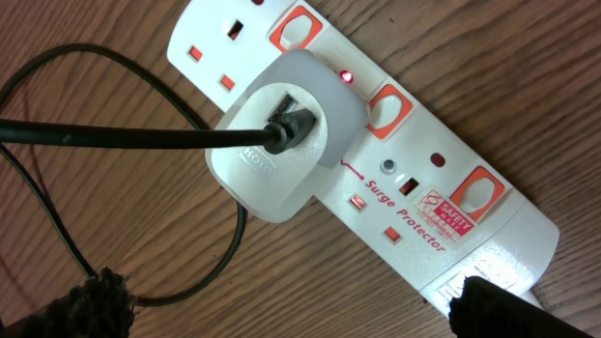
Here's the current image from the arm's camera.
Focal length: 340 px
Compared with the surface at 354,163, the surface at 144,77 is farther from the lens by 48 mm.
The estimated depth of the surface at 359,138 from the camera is 154 mm.
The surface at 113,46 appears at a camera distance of 209 mm.
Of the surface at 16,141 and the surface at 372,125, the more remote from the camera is the surface at 372,125.
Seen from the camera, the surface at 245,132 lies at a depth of 99 mm.
